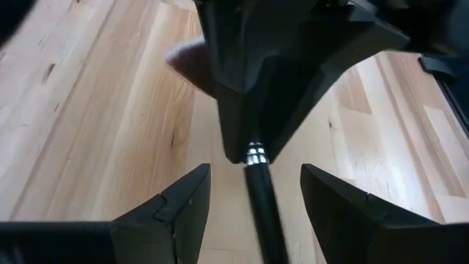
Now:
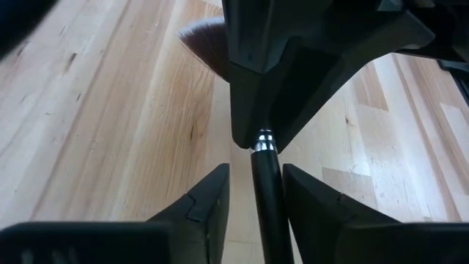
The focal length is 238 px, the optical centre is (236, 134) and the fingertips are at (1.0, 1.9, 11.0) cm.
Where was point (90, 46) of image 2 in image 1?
[69, 57]
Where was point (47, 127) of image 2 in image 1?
[23, 138]
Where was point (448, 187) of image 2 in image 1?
[432, 188]
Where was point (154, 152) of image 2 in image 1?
[133, 161]
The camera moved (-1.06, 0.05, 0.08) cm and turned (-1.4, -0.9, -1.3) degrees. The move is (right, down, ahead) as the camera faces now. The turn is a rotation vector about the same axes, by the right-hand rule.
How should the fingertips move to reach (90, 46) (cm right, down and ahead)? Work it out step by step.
Same point in image 1: (69, 57)
Lens distortion: small
With the camera's turn undone = (69, 57) rotated by (1.4, 0.9, 1.3) degrees = (75, 48)
Parallax in x = 75 − 90 = -15 px
Pixels from centre = 75 − 236 = -161 px
Depth = (focal length × move right − pixels from centre × move ahead) / parallax = (238 × (-1.06) − (-161) × 0.08) / (-15) = (-252.28 − (-12.88)) / (-15) = -239.4 / (-15) = 16.0 cm
Right of the camera = (x − centre x) × depth / focal length = (90 − 236) × 16.0 / 238 = -9.8 cm
Down from the camera = (y − centre y) × depth / focal length = (46 − 134) × 16.0 / 238 = -5.9 cm
Offset = (right, down, depth) − fingertips = (-9.8, -5.9, 16.0) − (1.0, 1.9, 11.0) = (-10.8, -7.8, 5.0) cm
Between the fingers? no
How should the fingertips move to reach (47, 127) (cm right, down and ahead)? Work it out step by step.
Same point in image 1: (23, 138)
Lens distortion: small
With the camera's turn undone = (23, 138) rotated by (1.4, 0.9, 1.3) degrees = (30, 127)
Parallax in x = 30 − 47 = -17 px
Pixels from centre = 30 − 236 = -206 px
Depth = (focal length × move right − pixels from centre × move ahead) / parallax = (238 × (-1.06) − (-206) × 0.08) / (-17) = (-252.28 − (-16.48)) / (-17) = -235.8 / (-17) = 13.9 cm
Right of the camera = (x − centre x) × depth / focal length = (47 − 236) × 13.9 / 238 = -11.0 cm
Down from the camera = (y − centre y) × depth / focal length = (127 − 134) × 13.9 / 238 = -0.4 cm
Offset = (right, down, depth) − fingertips = (-11.0, -0.4, 13.9) − (1.0, 1.9, 11.0) = (-12.0, -2.3, 2.9) cm
Between the fingers? no
